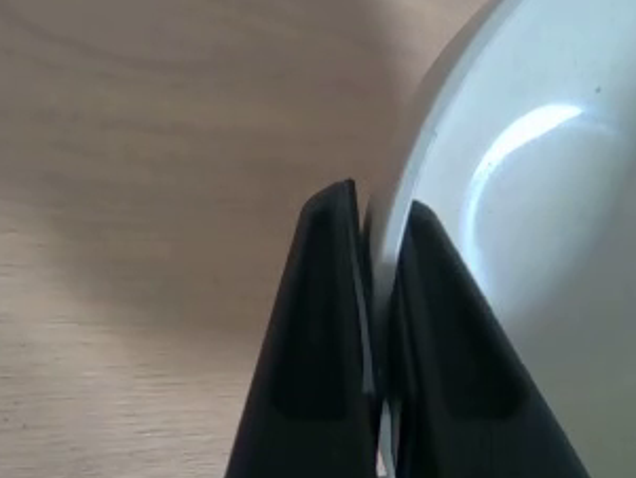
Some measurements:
1. Depth to the spot at pixel (544, 282), please.
a) 10.5 inches
b) 6.6 inches
b
2. At what distance from the camera does the spot at pixel (607, 447) appear?
a) 3.5 inches
b) 6.4 inches
c) 1.9 inches
d) 11.8 inches
b
3. Tell me the distance between the camera and the spot at pixel (615, 445).
a) 12.8 inches
b) 6.4 inches
c) 51.2 inches
d) 25.6 inches
b
4. Could you work out the distance between the spot at pixel (544, 282) and the spot at pixel (535, 341)?
0.6 inches.
5. How far is the spot at pixel (535, 341) from me, looking through this camera?
a) 16.6 inches
b) 6.6 inches
c) 4.2 inches
d) 10.5 inches
b
6. What's the distance to the spot at pixel (605, 240) from the camera position?
a) 6.7 inches
b) 12.7 inches
c) 3.5 inches
d) 24.1 inches
a
7. Please estimate how far the spot at pixel (605, 240) lies from the spot at pixel (615, 445).
a) 1.9 inches
b) 3.9 inches
a
